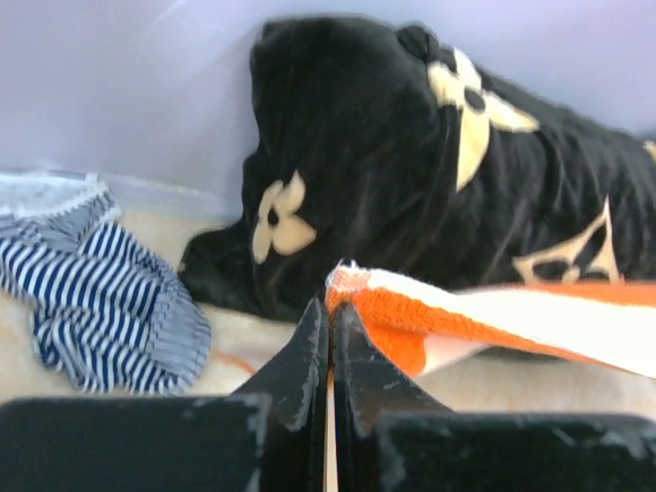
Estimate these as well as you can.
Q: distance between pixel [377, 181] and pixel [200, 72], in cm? 22.1
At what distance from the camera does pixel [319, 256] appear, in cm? 48.8
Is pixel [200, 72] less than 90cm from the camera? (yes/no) Yes.
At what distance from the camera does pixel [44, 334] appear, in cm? 45.9
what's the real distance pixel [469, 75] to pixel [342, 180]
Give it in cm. 16.6
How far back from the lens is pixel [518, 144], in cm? 45.3
